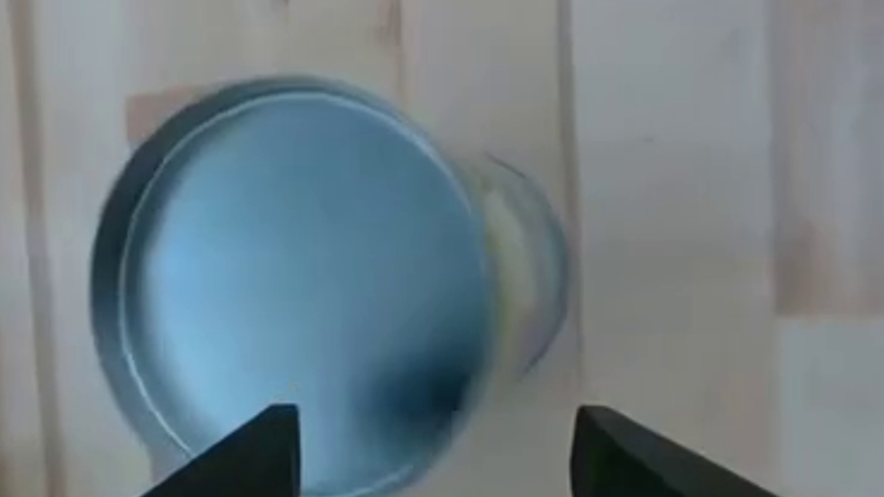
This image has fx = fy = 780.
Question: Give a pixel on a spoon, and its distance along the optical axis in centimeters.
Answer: No spoon in view.

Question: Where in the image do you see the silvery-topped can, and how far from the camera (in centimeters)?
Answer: (306, 294), 12 centimeters

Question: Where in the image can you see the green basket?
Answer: Not in the image.

